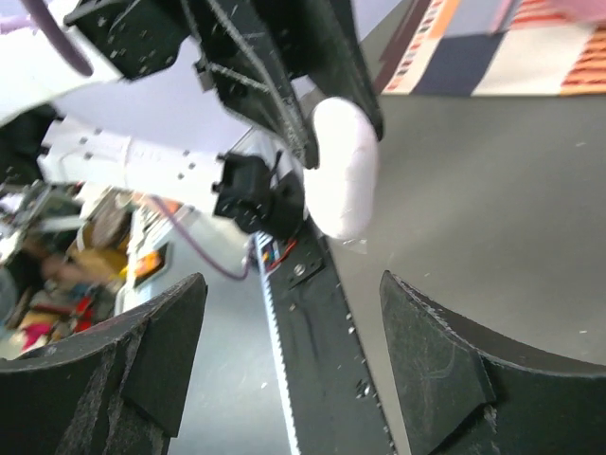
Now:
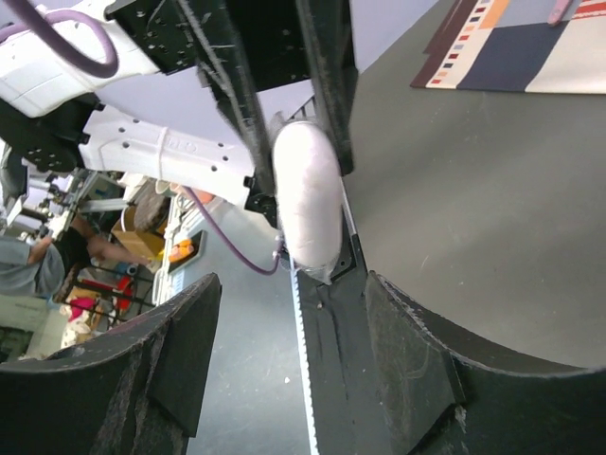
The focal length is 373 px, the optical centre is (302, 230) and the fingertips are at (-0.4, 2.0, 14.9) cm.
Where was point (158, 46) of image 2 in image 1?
[119, 54]
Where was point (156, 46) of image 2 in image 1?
[118, 54]
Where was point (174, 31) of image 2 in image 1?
[135, 38]
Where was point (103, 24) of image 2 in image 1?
[64, 32]
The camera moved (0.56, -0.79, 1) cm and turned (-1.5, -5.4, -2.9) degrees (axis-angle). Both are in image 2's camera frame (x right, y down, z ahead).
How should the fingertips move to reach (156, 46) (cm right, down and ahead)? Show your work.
Same point in image 1: (118, 54)
Lens distortion: small, but the point shifts too little to triangulate reliably
Depth by eye ≈ 26.7 cm
Right of the camera ≈ -10.6 cm
Down from the camera ≈ -13.3 cm
From the fingertips = (right, down, depth) - fingertips = (-10.6, -13.3, 26.7) - (-0.4, 2.0, 14.9) = (-10.2, -15.3, 11.8) cm
Would closing now pinch that exact spot? no
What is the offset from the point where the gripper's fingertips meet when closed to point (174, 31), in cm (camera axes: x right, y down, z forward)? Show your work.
Same point in image 1: (135, 38)
Lens distortion: small, but the point shifts too little to triangulate reliably
Depth by eye ≈ 25.3 cm
Right of the camera ≈ -8.8 cm
Down from the camera ≈ -13.7 cm
From the fingertips = (right, down, depth) - fingertips = (-8.8, -13.7, 25.3) - (-0.4, 2.0, 14.9) = (-8.4, -15.7, 10.4) cm
Would closing now pinch that exact spot? no
